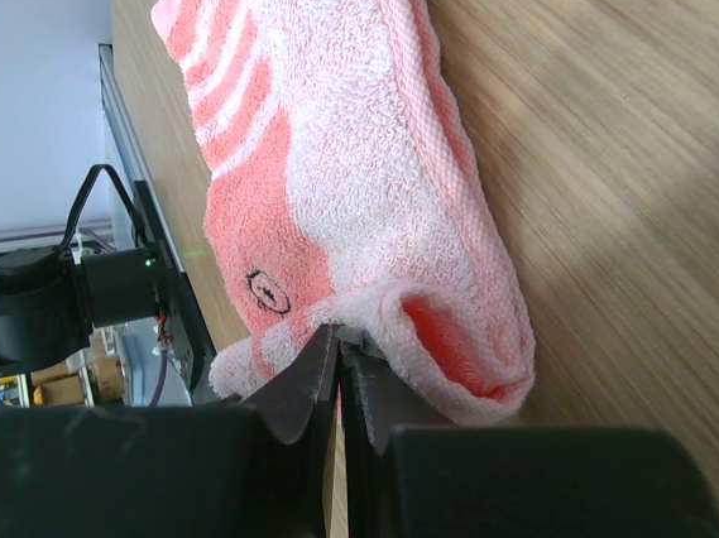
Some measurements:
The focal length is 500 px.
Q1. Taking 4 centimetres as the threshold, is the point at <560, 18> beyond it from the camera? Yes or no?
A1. Yes

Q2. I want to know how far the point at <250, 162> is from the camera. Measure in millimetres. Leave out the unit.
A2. 176

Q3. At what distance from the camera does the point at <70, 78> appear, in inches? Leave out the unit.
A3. 22.3

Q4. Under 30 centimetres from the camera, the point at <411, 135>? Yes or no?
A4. Yes

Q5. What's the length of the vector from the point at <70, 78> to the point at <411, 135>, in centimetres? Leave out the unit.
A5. 60.6

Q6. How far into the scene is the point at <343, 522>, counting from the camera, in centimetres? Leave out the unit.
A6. 11.3

